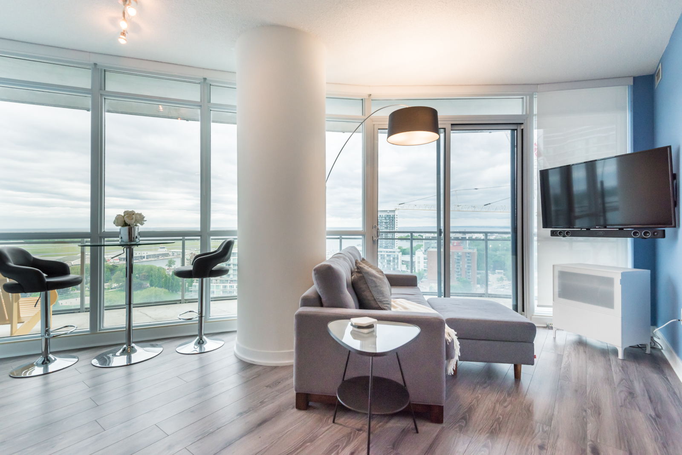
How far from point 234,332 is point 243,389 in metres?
1.36

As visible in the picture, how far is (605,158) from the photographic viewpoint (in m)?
3.17

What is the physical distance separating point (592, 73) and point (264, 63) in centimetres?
347

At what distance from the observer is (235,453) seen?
5.19ft

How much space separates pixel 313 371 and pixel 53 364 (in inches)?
89.3

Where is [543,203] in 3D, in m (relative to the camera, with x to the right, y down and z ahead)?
(2.28, -0.27, 3.63)

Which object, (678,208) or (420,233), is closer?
(678,208)

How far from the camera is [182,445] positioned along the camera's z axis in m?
1.64

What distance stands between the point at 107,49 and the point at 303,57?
1906 millimetres

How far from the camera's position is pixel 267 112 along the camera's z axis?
268 centimetres

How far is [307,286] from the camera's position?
9.17 ft

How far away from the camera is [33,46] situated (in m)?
2.93

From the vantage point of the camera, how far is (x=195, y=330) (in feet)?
11.1

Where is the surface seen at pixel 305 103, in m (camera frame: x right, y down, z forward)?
(-0.31, -1.06, 2.77)

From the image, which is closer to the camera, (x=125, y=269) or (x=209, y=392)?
(x=209, y=392)

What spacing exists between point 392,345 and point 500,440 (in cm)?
84

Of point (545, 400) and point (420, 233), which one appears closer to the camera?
point (545, 400)

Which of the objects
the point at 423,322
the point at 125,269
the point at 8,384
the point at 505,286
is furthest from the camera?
the point at 505,286

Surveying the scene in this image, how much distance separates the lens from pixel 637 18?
2.54 metres

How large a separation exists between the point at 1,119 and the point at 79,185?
31.7 inches

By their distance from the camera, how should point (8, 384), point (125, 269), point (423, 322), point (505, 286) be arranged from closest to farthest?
point (423, 322), point (8, 384), point (125, 269), point (505, 286)

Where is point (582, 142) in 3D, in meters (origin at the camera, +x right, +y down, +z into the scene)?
(2.74, -0.97, 3.66)

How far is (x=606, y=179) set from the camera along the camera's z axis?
3109mm
